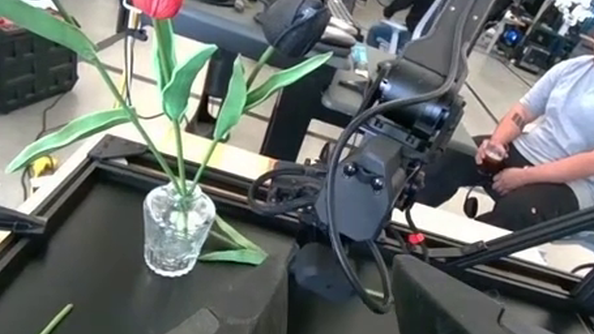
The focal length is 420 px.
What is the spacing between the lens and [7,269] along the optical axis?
1.267 feet

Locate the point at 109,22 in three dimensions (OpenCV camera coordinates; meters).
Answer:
(-1.405, -1.073, 3.253)

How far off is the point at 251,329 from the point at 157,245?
1.248 ft

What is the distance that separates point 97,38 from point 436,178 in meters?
2.470

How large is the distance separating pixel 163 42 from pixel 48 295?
0.868 feet

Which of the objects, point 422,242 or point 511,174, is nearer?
point 422,242

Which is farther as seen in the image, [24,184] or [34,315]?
[24,184]

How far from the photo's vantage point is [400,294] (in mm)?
96

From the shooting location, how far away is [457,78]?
14.51 inches

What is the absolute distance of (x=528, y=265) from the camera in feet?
2.125

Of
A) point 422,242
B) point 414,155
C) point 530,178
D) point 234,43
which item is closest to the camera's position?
point 414,155

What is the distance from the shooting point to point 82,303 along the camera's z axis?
38.6 centimetres

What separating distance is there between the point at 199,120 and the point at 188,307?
2.022m

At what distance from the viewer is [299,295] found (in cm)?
47.4

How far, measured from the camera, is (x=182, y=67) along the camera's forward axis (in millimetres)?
266

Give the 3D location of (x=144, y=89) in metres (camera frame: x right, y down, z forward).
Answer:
(-0.911, -0.459, 2.573)

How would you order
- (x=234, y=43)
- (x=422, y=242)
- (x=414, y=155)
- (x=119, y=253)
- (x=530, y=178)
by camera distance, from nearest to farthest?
(x=414, y=155)
(x=119, y=253)
(x=422, y=242)
(x=234, y=43)
(x=530, y=178)

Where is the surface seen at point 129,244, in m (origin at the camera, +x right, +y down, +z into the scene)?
(-0.184, 0.086, 0.463)

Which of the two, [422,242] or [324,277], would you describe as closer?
[324,277]

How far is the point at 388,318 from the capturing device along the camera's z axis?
0.486 meters

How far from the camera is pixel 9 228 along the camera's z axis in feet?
1.323

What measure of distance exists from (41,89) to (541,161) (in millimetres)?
2280

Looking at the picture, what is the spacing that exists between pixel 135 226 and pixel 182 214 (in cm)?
11.2
